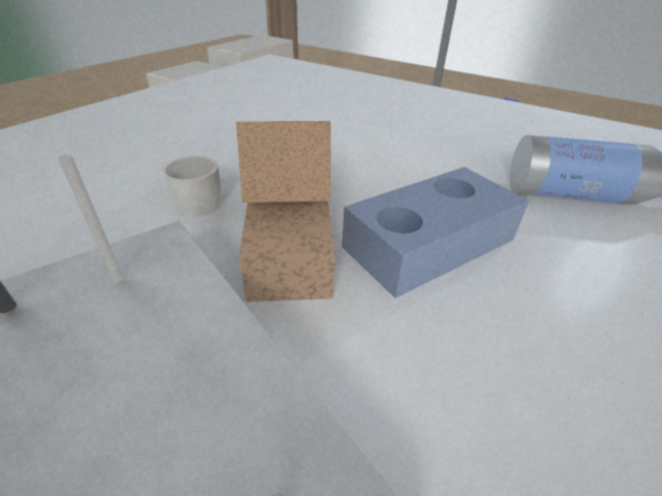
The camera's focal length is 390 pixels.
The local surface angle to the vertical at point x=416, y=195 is 90 deg.
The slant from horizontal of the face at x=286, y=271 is 90 deg.
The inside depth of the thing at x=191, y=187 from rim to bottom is 29 millimeters.
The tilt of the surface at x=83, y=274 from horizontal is 0 deg.
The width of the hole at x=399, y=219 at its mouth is 32 millimeters.
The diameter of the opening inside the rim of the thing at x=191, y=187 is 39 millimeters.
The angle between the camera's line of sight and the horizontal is 39 deg.
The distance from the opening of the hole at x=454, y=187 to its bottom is 10 millimeters.
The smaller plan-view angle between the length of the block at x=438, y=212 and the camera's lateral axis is 33 deg.
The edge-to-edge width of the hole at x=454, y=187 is 32 millimeters.
